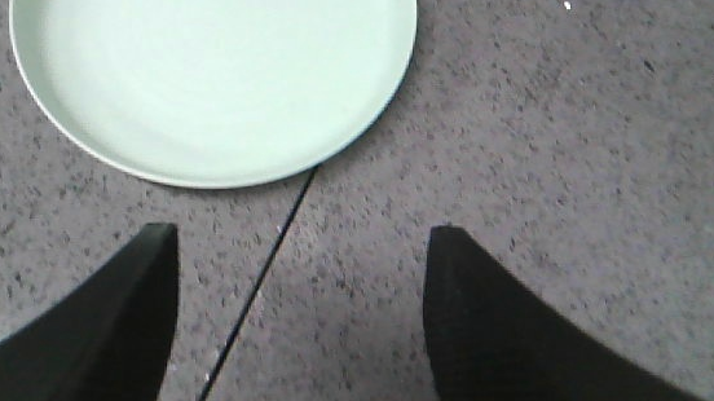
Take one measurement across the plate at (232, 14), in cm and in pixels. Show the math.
Actual size ~ 17.9 cm
Endpoints: (9, 14), (415, 14)
Size in pixels = 415 - 9 = 406 px
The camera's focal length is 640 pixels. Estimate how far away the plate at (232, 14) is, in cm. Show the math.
Distance from the camera = focal length * actual size / size in pixels = 640 * 17.9 / 406 = 28.2 cm
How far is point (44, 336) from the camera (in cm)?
7.8
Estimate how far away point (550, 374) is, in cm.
7.2
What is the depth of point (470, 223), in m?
0.272
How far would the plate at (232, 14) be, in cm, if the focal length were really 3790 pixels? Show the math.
Distance from the camera = focal length * actual size / size in pixels = 3790 * 17.9 / 406 = 167.1 cm
